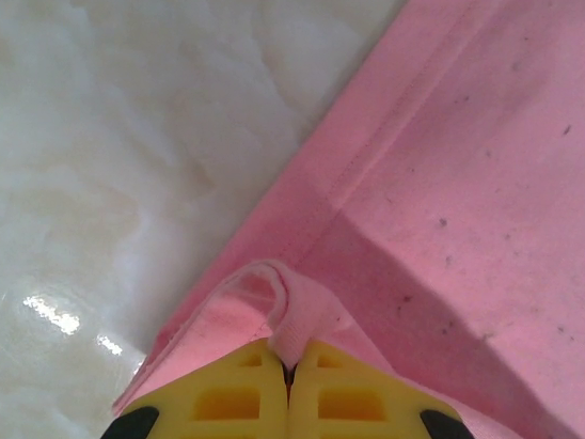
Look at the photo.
**Question:** How far would I have to move to get from the surface at 381,124 to the pink tee at 464,165 in a straight line? Use a full sentence.
**Answer:** The straight-line distance between the surface at 381,124 and the pink tee at 464,165 is 3 centimetres.

**Question:** What depth does the camera see the pink tee at 464,165 at? Use a full sentence.
**Answer:** The distance between the camera and the pink tee at 464,165 comes out to 14 centimetres.

**Question:** If you stretched a string from the surface at 548,385 straight to the surface at 571,131, how long would it be? Use a full sentence.
**Answer:** The vector from the surface at 548,385 to the surface at 571,131 has a length of 10 centimetres.

**Question:** How far away from the viewer does the surface at 546,213 sit? Use a full sentence.
**Answer:** The camera is separated from the surface at 546,213 by 15 centimetres.

**Question:** What's the camera's distance to the surface at 270,253? Use a full sentence.
**Answer:** Judging by eye, the surface at 270,253 is 14 centimetres from the camera.

**Question:** depth of the surface at 571,131
Use a full sentence.
**Answer:** The picture puts the surface at 571,131 at a depth of 14 centimetres.

**Question:** Give the 3D distance separating the surface at 76,342 and the surface at 270,253. Use a full sentence.
**Answer:** The vector from the surface at 76,342 to the surface at 270,253 has a length of 7 centimetres.

**Question:** does the surface at 548,385 exceed 13 centimetres in distance from the camera
Write 1 for yes and 0 for no.
**Answer:** 1

